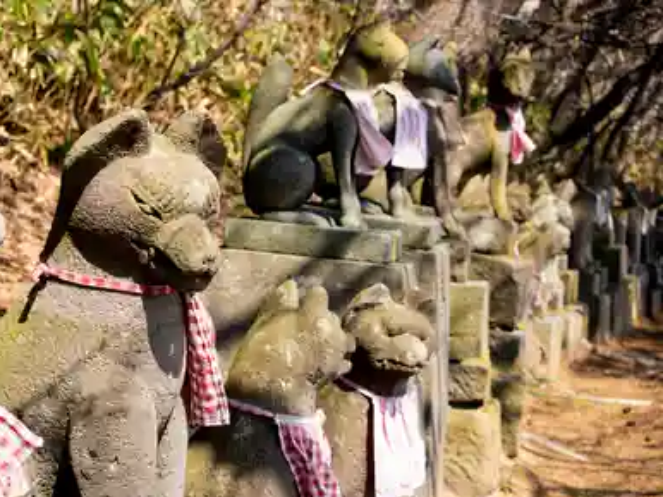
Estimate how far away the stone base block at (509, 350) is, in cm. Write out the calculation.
Opposite edges: (507, 330), (507, 372)
True size: about 23.5 cm
Apparent size = 372 - 330 = 42 px
Focal length: about 1190 px
Depth = focal length * true size / apparent size = 1190 * 23.5 / 42 = 665.8 cm
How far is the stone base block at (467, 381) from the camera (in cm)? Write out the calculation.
Opposite edges: (469, 359), (469, 403)
True size: about 21.2 cm
Apparent size = 403 - 359 = 44 px
Depth = focal length * true size / apparent size = 1190 * 21.2 / 44 = 573.4 cm
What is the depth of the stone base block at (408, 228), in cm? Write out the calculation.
Opposite edges: (368, 227), (442, 229)
True size: about 28.5 cm
Apparent size = sqrt((442 - 368)^2 + (229 - 227)^2) = 74 px
Depth = focal length * true size / apparent size = 1190 * 28.5 / 74 = 458.3 cm
